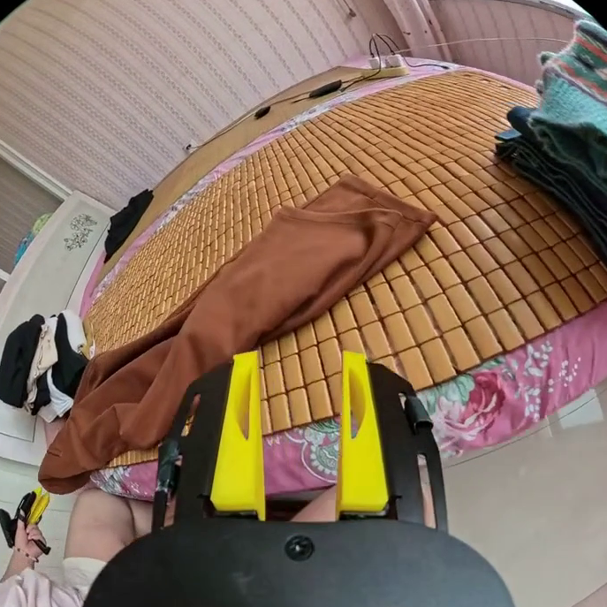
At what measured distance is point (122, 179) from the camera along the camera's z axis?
1407 millimetres

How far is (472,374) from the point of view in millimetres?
166

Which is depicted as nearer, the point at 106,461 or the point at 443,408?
the point at 443,408

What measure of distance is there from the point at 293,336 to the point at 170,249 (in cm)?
53.3

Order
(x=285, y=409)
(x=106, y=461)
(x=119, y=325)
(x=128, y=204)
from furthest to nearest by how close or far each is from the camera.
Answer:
(x=128, y=204) → (x=119, y=325) → (x=106, y=461) → (x=285, y=409)

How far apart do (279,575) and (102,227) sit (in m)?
2.066

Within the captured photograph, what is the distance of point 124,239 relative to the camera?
116.4 cm

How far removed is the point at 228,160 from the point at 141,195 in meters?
0.975

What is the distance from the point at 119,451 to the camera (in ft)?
1.022

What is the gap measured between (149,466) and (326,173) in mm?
559

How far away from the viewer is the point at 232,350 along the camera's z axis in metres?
0.263

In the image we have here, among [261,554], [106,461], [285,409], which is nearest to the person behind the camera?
[261,554]

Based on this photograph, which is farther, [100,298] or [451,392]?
[100,298]

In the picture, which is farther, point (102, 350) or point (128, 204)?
point (128, 204)

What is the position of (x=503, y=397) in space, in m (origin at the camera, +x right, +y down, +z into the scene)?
(0.162, 0.067, 0.151)

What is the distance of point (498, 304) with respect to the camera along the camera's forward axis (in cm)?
17.8

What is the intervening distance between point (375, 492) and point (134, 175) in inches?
81.81

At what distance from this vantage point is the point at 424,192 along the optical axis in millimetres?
283

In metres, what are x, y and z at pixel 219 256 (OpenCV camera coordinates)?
(-0.156, -0.091, 0.451)

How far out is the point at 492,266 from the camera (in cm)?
19.7

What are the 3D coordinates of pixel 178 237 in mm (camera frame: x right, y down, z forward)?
(-343, -194, 635)

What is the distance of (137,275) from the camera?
2.243ft

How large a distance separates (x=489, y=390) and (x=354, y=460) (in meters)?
0.166
